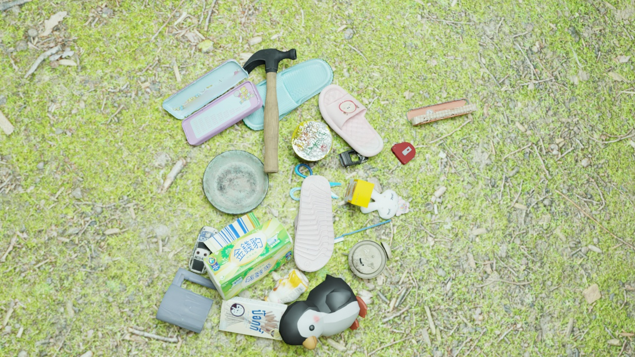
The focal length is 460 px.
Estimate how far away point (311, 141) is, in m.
1.06
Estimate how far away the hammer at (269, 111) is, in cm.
109.7
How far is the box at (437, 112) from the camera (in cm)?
120.7
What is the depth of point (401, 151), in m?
1.18
